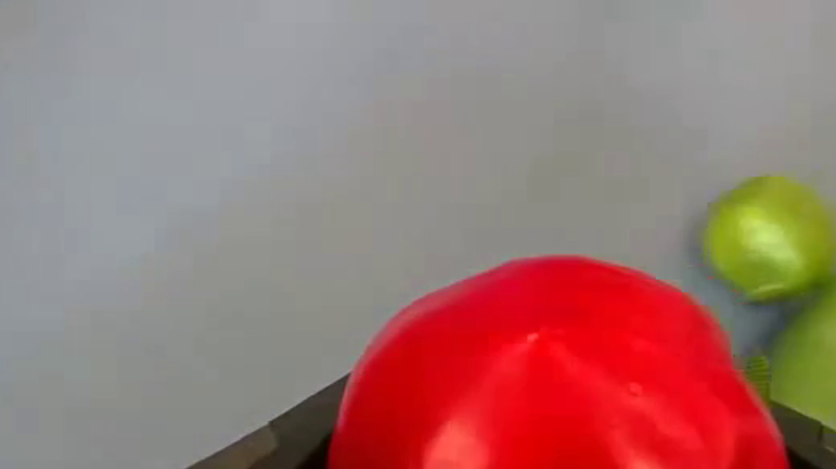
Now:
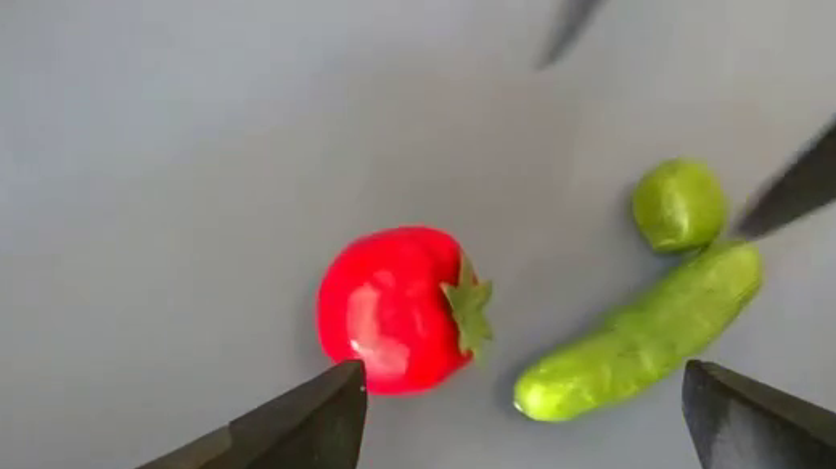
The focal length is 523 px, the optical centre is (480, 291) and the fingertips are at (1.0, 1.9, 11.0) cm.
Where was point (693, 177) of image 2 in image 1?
[783, 198]
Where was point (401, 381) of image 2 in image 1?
out of view
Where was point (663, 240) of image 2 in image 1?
[762, 286]
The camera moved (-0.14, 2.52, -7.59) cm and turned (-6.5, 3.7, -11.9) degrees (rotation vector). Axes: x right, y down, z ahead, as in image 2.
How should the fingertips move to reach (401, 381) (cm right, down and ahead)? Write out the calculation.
Match in image 1: out of view, so can't triangulate
Depth by eye ~ 18.5 cm
Right of the camera = (x - centre x) * depth / focal length = (401 - 480) * 18.5 / 523 = -2.8 cm
Down from the camera = (y - centre y) * depth / focal length = (381 - 291) * 18.5 / 523 = 3.2 cm
From the fingertips = (right, down, depth) - fingertips = (-2.8, 3.2, 18.5) - (1.0, 1.9, 11.0) = (-3.8, 1.3, 7.5) cm
Between the fingers? no
